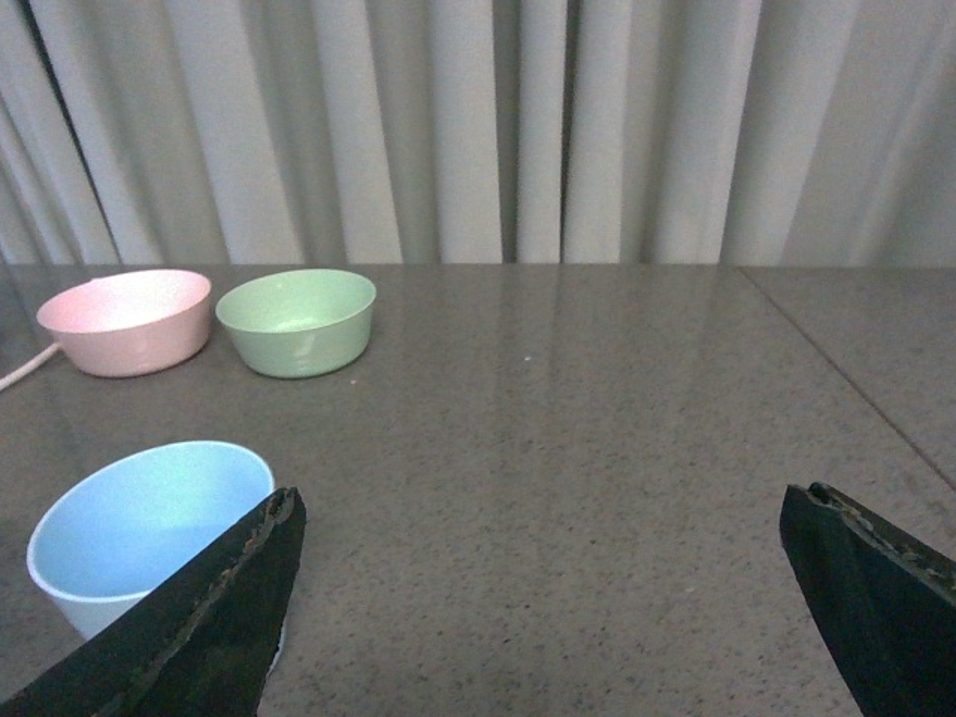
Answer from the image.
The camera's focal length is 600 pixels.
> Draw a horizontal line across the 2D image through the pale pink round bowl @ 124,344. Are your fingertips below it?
yes
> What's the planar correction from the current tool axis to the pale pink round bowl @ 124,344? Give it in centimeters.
left 26.1 centimetres, down 12.8 centimetres
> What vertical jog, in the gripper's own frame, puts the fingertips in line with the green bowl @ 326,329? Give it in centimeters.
down 11.7 centimetres
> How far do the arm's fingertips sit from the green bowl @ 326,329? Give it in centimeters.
around 33.9 centimetres
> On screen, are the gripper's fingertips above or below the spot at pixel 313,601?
above
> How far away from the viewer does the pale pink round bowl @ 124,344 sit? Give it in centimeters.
around 42.0 centimetres
